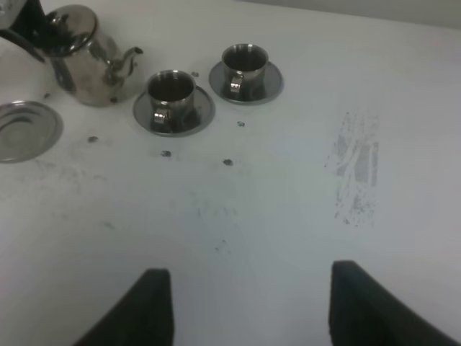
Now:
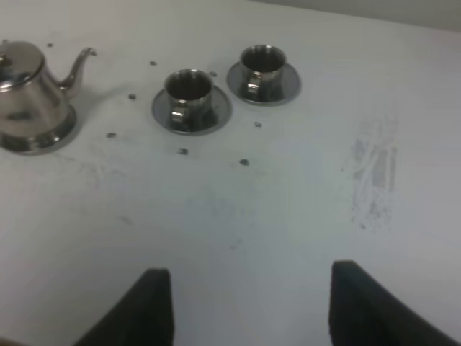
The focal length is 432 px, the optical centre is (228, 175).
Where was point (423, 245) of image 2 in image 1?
[406, 239]
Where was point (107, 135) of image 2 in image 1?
[89, 140]
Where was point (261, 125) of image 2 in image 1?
[244, 125]
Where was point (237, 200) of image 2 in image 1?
[221, 201]
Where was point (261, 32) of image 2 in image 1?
[242, 32]
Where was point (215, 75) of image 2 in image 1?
[197, 75]
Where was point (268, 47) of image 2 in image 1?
[249, 46]
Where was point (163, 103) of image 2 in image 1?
[144, 105]
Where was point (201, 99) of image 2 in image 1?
[183, 100]
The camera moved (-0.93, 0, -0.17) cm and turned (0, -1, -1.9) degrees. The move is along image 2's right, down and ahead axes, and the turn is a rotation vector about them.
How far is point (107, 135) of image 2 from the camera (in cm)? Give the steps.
Match in image 1: (89, 140)
Lens distortion: small
With the camera's turn undone = (89, 140) rotated by (0, 1, 1.9) degrees = (99, 136)
Parallax in x = 99 − 107 = -8 px, too small to triangulate
Depth by eye ≈ 50.0 cm
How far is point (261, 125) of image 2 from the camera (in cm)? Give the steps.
Match in image 1: (244, 125)
Lens distortion: small
With the camera's turn undone = (244, 125) rotated by (0, 1, 1.9) degrees = (253, 126)
Parallax in x = 253 − 261 = -8 px, too small to triangulate
Depth by eye ≈ 51.4 cm
